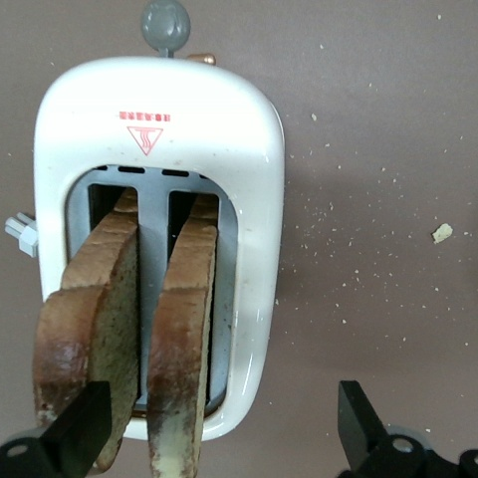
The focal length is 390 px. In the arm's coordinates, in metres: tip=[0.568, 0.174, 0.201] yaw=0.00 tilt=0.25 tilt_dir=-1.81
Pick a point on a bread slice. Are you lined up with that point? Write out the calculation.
Bread slice: pixel (86, 343)
Going straight down, the gripper lands at: (236, 328)
Error right in the picture ~ -0.048 m
Error up in the picture ~ 0.034 m, after correcting for the viewing angle (in raw pixels, the point is below the landing spot)
Picture right, in the arm's axes = (cos(yaw), sin(yaw)) = (cos(0.00), sin(0.00)) = (1.000, 0.000)
Picture up, in the arm's axes = (-sin(yaw), cos(yaw)) = (0.000, 1.000)
Move = error right * picture right + error up * picture up = -0.048 * (1.000, 0.000) + 0.034 * (0.000, 1.000) = (-0.048, 0.034) m
New position = tip + move = (0.568, 0.174) + (-0.048, 0.034) = (0.520, 0.208) m
Length of the move = sqrt((-0.048)**2 + 0.034**2) = 0.059 m
Lined up (within 0.02 m)? 0.059 >= 0.02, so no
